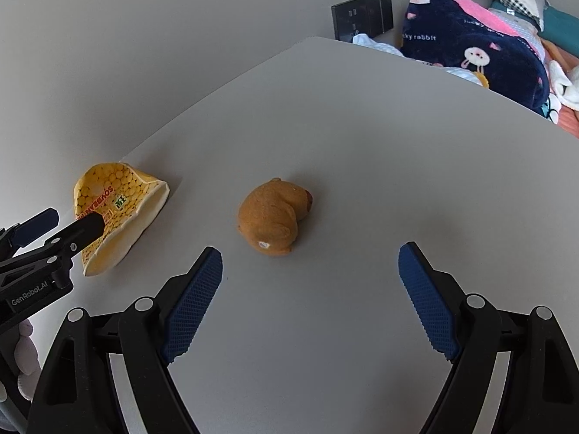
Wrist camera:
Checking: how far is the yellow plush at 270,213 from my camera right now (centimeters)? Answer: 14.3 centimeters
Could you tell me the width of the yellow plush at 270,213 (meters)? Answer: 0.034 meters
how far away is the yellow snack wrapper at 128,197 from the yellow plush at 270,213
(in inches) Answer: 5.4 inches
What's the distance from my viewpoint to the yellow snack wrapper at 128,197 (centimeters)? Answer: 18.6 centimeters
